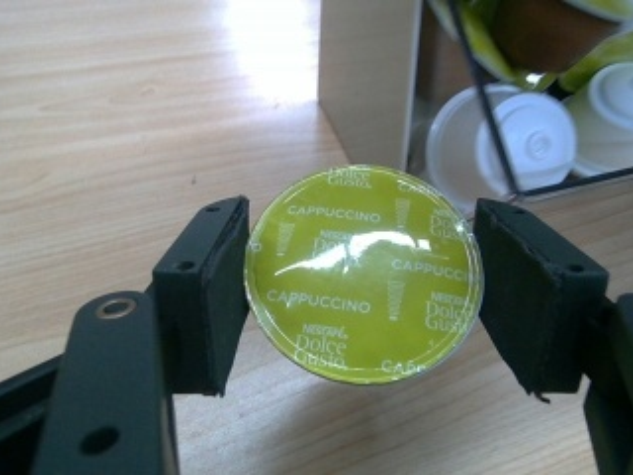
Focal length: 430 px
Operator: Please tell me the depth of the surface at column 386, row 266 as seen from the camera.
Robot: ~8.8 cm
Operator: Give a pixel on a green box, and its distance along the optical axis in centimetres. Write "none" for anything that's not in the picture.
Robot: none
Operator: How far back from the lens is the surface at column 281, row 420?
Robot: ~15.7 cm
